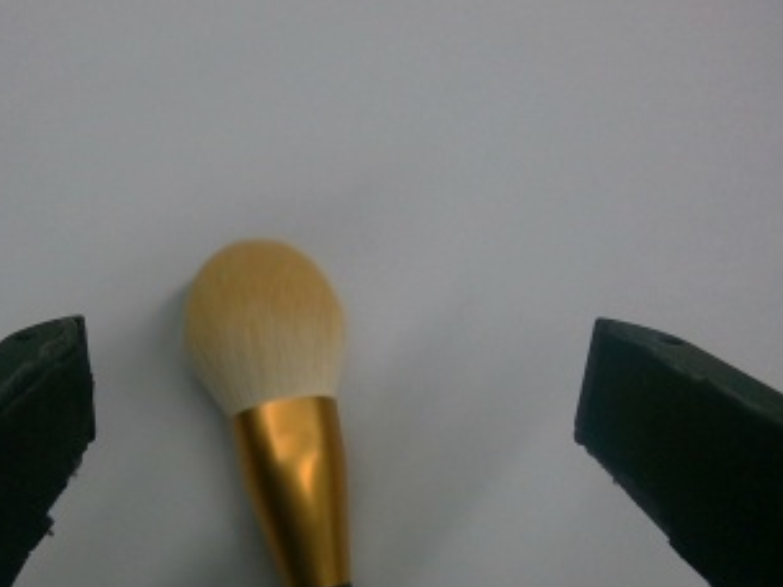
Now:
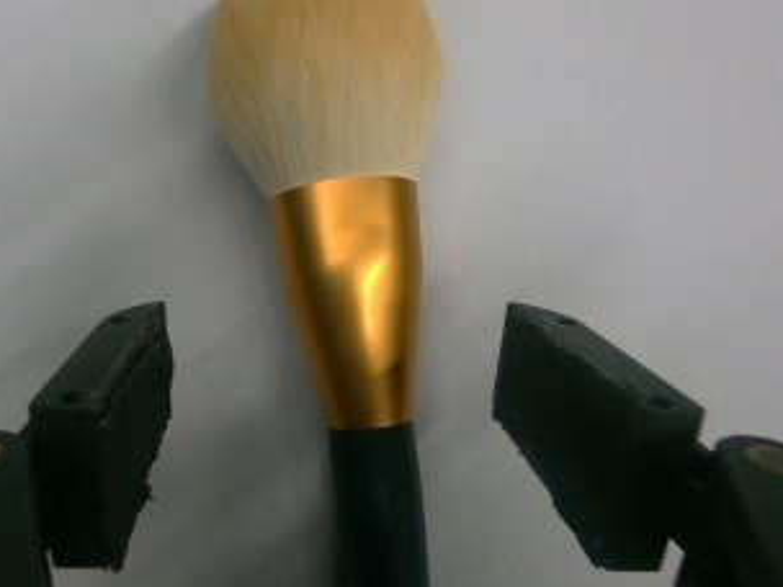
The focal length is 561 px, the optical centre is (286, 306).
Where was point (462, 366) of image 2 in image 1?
[393, 538]
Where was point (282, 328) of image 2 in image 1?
[247, 518]
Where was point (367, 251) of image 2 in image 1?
[303, 450]
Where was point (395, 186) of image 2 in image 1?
[319, 403]
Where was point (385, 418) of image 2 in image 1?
[329, 580]
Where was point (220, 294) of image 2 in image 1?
[197, 495]
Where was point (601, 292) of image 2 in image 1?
[490, 467]
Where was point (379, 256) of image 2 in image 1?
[313, 453]
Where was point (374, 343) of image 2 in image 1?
[314, 520]
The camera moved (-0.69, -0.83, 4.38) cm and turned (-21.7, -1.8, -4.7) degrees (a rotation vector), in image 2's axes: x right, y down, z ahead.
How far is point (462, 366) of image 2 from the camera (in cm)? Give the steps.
Match in image 1: (393, 538)
Lens distortion: small
With the camera's turn undone = (393, 538) rotated by (21.7, 1.8, 4.7) degrees = (393, 322)
Parallax in x = 393 - 462 = -69 px
Pixels from centre = 393 - 286 = 107 px
Depth = (focal length · move right - pixels from centre · move ahead) / parallax = (561 · (-0.69) - 107 · 4.38) / (-69) = (-387.09 - 468.66) / (-69) = -855.75 / (-69) = 12.4 cm
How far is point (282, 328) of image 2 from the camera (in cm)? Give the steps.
Match in image 1: (247, 518)
Lens distortion: small
With the camera's turn undone = (247, 518) rotated by (21.7, 1.8, 4.7) degrees = (259, 293)
Parallax in y = 293 - 328 = -35 px
Pixels from centre = 293 - 306 = -13 px
Depth = (focal length · move down - pixels from centre · move ahead) / parallax = (561 · (-0.83) - (-13) · 4.38) / (-35) = (-465.63 - (-56.94)) / (-35) = -408.69 / (-35) = 11.7 cm
